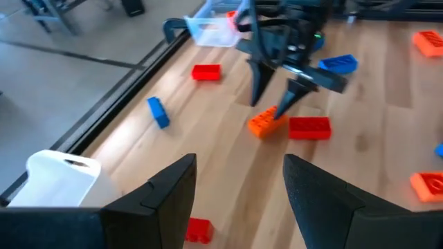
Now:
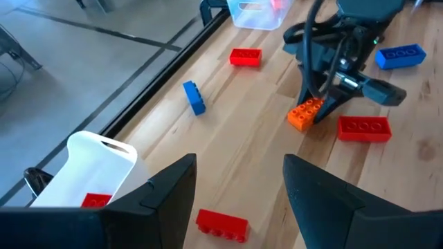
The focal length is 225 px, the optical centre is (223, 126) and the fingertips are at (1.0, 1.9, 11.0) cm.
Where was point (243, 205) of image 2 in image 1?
[207, 208]
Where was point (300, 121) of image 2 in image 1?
[258, 129]
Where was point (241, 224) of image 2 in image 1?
[203, 225]
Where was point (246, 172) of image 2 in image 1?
[209, 178]
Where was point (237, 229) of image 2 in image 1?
[199, 230]
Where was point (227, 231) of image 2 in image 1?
[190, 233]
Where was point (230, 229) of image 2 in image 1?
[193, 230]
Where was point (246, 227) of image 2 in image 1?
[209, 227]
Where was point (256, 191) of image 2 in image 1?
[218, 194]
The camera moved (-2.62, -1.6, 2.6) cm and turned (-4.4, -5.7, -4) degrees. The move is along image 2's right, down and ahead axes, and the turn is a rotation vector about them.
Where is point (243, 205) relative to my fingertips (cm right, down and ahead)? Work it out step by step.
Same point in image 1: (207, 208)
Lens distortion: small, but the shift is too small to rely on once the turn is undone
Depth ≈ 31.7 cm
Right of the camera ≈ 3.0 cm
Down from the camera ≈ 11.2 cm
Offset = (right, down, depth) − fingertips = (3.0, 11.2, 31.7) − (1.0, 1.9, 11.0) = (2.0, 9.3, 20.7) cm
Between the fingers? no
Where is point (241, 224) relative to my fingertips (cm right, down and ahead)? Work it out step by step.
Same point in image 1: (203, 225)
Lens distortion: small
With the camera's turn undone = (203, 225) rotated by (4.4, 5.7, 4) degrees = (220, 204)
Shift in x = 220 − 241 = -21 px
Pixels from centre = 220 − 223 = -3 px
Depth = (focal length × move right − pixels from centre × move ahead) ÷ shift = (225 × (-2.62) − (-3) × 2.6) ÷ (-21) = (-589.5 − (-7.8)) ÷ (-21) = -581.7 ÷ (-21) = 27.7 cm
Right of the camera ≈ 2.3 cm
Down from the camera ≈ 12.2 cm
Offset = (right, down, depth) − fingertips = (2.3, 12.2, 27.7) − (1.0, 1.9, 11.0) = (1.3, 10.3, 16.7) cm
Between the fingers? no
